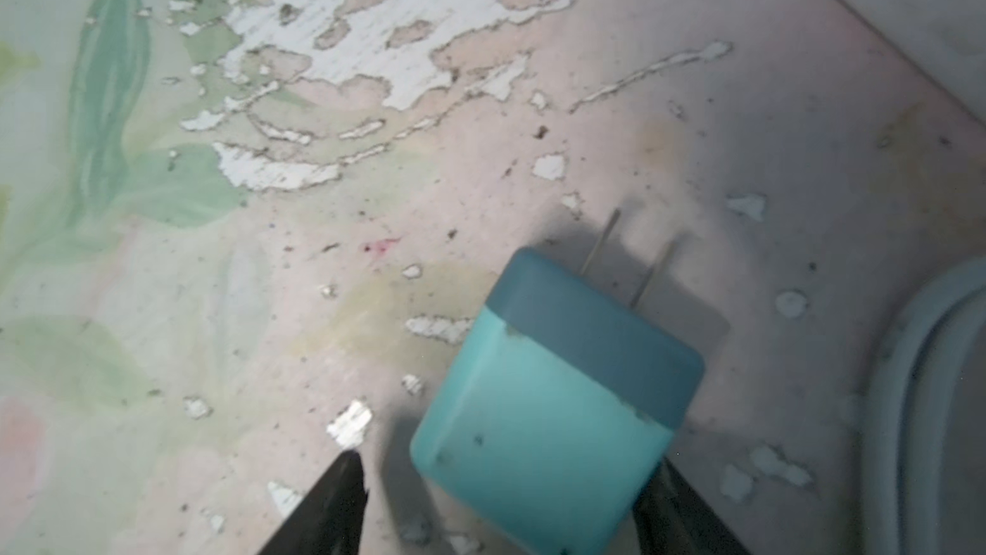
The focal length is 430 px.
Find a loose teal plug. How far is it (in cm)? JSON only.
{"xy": [558, 407], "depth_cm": 7.7}
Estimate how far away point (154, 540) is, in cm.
10.8
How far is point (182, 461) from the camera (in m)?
0.109
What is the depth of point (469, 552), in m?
0.100
